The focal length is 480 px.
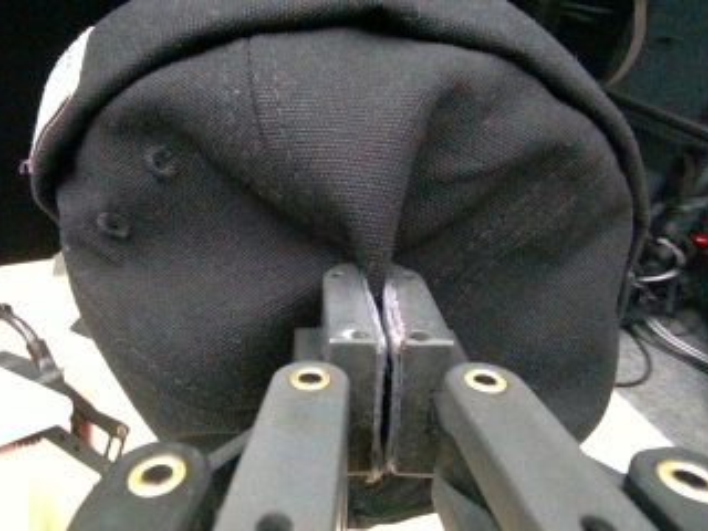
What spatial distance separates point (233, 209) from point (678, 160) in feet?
5.50

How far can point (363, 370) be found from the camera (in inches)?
3.04

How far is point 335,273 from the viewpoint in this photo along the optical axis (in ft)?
0.32

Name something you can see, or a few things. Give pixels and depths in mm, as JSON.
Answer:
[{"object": "cap", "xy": [339, 167], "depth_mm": 91}]

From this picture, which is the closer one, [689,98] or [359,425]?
[359,425]

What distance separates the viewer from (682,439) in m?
1.37

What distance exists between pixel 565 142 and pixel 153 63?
88 millimetres

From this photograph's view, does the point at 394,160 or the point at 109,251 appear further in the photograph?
the point at 109,251

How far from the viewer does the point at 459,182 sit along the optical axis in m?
0.10

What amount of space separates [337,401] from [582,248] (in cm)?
9.0

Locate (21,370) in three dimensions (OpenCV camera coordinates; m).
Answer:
(-0.185, 0.058, 0.253)

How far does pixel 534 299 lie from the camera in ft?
0.43

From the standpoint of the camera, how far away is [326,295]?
9.0 centimetres

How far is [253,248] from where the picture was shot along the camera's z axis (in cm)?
10.5

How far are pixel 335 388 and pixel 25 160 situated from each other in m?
1.21

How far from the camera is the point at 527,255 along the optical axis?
0.402 ft

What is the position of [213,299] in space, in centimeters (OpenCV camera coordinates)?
(-3.2, 0.8, 10.7)

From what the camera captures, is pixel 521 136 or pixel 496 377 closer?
pixel 496 377
